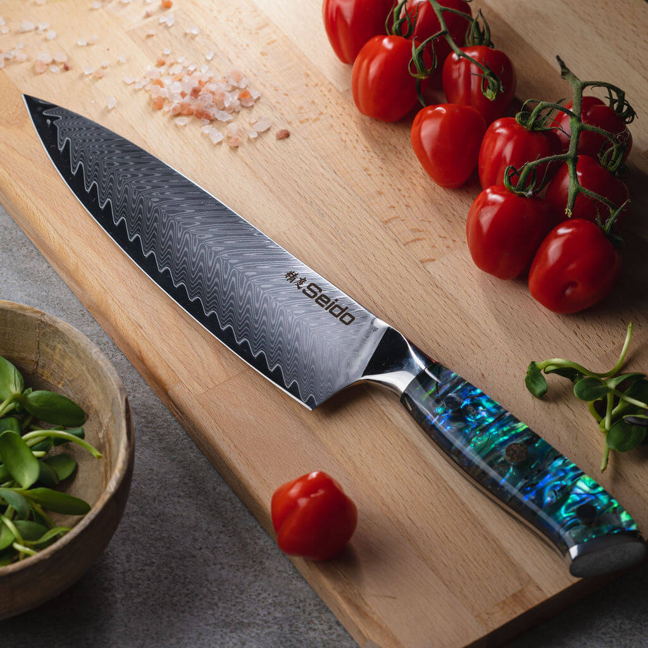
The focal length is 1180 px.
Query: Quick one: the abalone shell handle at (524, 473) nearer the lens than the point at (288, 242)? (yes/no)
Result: yes
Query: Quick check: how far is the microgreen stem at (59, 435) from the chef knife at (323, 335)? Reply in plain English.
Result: Close to 0.116 meters.
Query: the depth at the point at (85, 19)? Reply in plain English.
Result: Estimated at 0.620 meters.
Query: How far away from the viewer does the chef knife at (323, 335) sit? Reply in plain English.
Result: The depth is 0.491 meters.
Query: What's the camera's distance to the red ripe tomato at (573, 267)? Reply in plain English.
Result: 0.488 meters, roughly.
